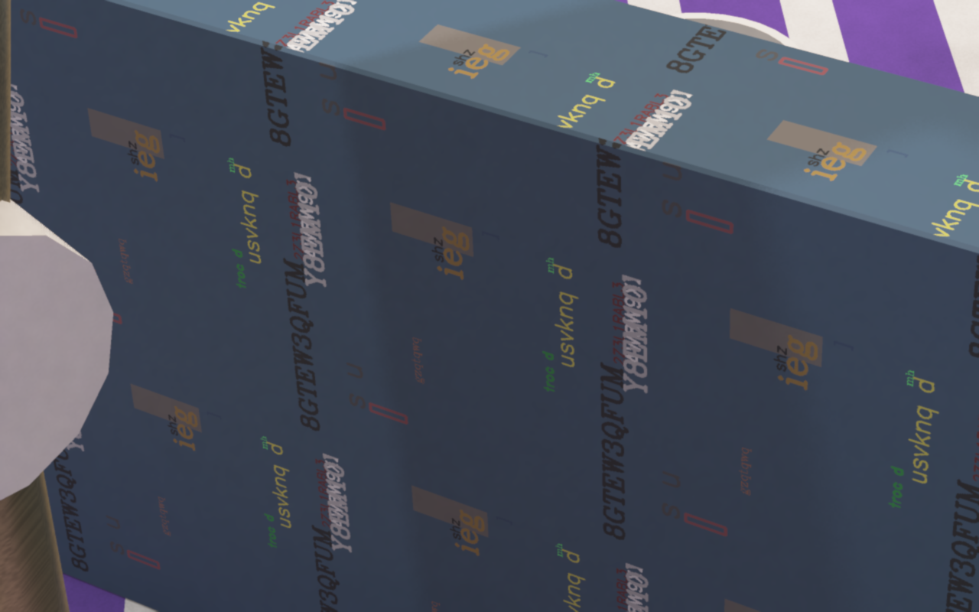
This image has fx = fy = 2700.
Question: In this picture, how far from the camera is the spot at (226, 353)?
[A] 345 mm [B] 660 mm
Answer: B

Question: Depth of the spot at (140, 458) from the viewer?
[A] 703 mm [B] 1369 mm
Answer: A

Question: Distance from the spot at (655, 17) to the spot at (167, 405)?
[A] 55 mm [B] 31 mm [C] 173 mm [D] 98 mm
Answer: C

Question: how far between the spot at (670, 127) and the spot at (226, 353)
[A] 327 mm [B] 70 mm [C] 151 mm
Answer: C

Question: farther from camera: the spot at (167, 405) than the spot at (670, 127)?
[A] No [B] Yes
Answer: B

